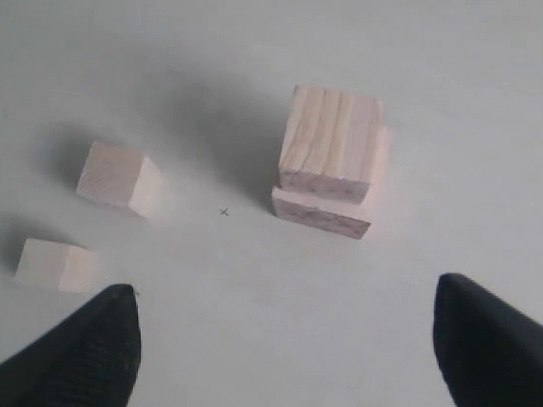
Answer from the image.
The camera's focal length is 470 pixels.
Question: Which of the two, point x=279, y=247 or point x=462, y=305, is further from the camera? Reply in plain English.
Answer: In terms of distance to the camera, between point x=279, y=247 and point x=462, y=305 the larger belongs to point x=279, y=247.

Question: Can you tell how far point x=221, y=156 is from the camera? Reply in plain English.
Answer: Point x=221, y=156 sits 17.8 inches from the camera.

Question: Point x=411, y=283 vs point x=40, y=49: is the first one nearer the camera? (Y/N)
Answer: Y.

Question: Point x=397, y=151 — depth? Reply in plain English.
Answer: The distance between the camera and point x=397, y=151 comes out to 17.3 inches.

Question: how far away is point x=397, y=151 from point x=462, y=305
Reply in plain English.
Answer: A straight line from point x=462, y=305 to point x=397, y=151 would be 13.9 inches long.

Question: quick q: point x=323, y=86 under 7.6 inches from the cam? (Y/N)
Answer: N.

